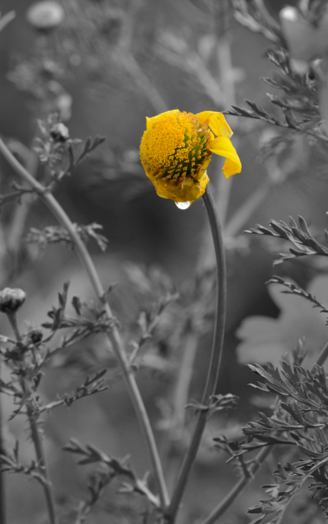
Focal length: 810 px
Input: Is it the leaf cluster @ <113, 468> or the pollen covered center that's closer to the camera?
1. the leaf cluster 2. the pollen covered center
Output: 2
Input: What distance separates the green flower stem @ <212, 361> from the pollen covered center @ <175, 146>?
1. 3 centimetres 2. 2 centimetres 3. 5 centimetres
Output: 3
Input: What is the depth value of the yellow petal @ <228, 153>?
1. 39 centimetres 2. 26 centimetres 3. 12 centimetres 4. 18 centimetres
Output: 4
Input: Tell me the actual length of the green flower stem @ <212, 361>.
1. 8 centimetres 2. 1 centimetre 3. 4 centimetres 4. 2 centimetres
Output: 1
